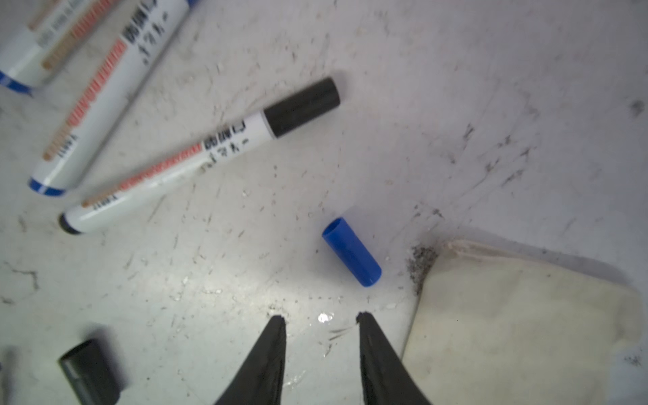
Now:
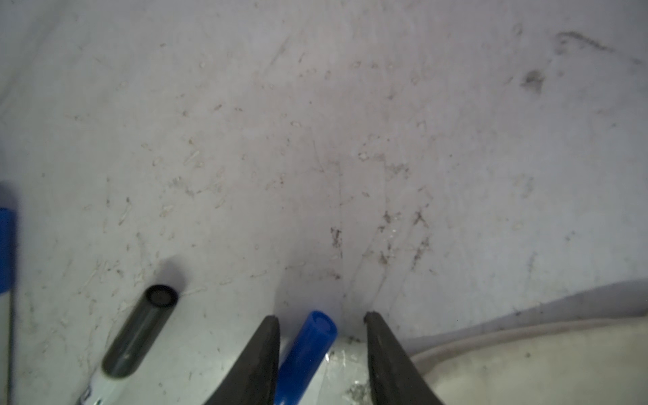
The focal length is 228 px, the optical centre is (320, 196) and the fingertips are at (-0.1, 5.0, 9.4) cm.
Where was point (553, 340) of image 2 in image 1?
[564, 272]
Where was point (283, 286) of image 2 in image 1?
[413, 145]
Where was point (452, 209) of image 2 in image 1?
[547, 159]
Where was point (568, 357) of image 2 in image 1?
[566, 287]
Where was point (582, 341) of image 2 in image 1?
[582, 280]
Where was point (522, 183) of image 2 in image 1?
[594, 169]
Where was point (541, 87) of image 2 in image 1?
[639, 114]
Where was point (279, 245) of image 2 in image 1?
[428, 112]
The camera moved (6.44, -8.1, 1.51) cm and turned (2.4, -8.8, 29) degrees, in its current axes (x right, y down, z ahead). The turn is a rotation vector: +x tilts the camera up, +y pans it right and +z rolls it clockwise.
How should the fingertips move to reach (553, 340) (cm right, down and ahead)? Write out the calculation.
Same point in image 1: (564, 272)
Lens distortion: small
Without the rotation = (564, 272) rotated by (-2.4, 8.8, -29) degrees = (667, 133)
Shift in y = 133 - 340 = -207 px
Pixels from centre = 133 - 196 = -63 px
Depth = (focal length * move down - pixels from centre * move ahead) / shift = (228 * (-8.1) - (-63) * 1.51) / (-207) = (-1846.8 - (-95.13)) / (-207) = -1751.67 / (-207) = 8.5 cm
Right of the camera: about 8.8 cm
Down from the camera: about 5.0 cm
Offset = (right, down, depth) - fingertips = (8.8, 5.0, 8.5) - (-0.1, 5.0, 9.4) = (8.9, 0.0, -0.9) cm
Between the fingers? no
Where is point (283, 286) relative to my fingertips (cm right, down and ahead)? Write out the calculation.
Same point in image 1: (413, 145)
Lens distortion: small
Without the rotation = (413, 145) rotated by (-2.4, 8.8, -29) degrees = (416, 102)
Shift in y = 102 - 286 = -184 px
Pixels from centre = 102 - 196 = -94 px
Depth = (focal length * move down - pixels from centre * move ahead) / shift = (228 * (-8.1) - (-94) * 1.51) / (-184) = (-1846.8 - (-141.94)) / (-184) = -1704.86 / (-184) = 9.3 cm
Right of the camera: about -1.5 cm
Down from the camera: about 3.5 cm
Offset = (right, down, depth) - fingertips = (-1.5, 3.5, 9.3) - (-0.1, 5.0, 9.4) = (-1.4, -1.5, -0.1) cm
Between the fingers? maybe
